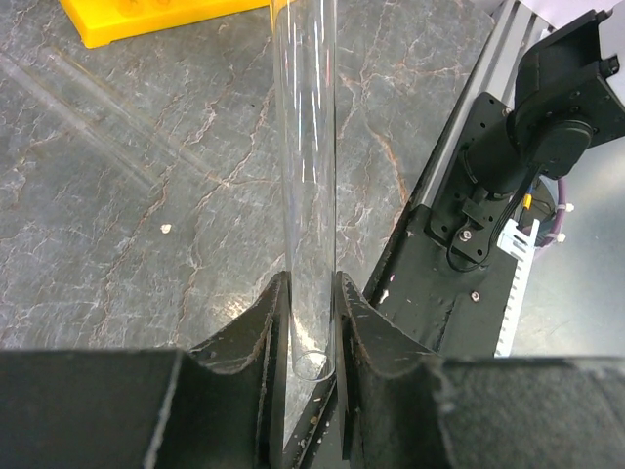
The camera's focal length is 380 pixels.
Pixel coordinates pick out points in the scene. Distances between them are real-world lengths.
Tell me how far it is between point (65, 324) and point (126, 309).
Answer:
0.034 meters.
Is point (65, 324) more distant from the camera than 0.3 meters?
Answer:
No.
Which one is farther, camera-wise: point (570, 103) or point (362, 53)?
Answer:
Point (362, 53).
